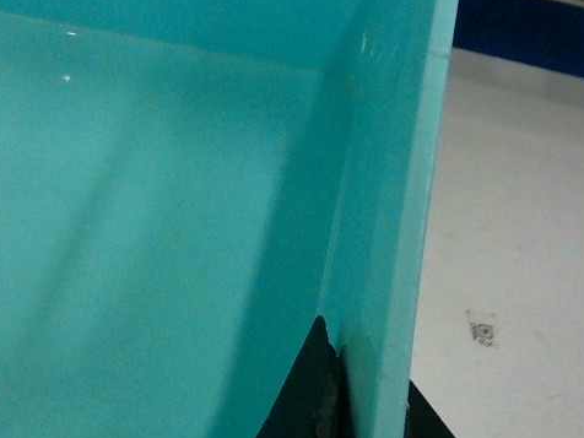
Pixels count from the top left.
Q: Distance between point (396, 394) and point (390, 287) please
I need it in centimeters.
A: 1.6 cm
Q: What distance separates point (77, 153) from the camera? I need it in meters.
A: 0.175 m
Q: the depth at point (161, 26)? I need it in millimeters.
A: 183 mm
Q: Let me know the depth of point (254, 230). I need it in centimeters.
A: 17.2 cm
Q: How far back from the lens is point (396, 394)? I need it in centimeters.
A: 6.4 cm
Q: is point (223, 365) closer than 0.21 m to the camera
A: Yes
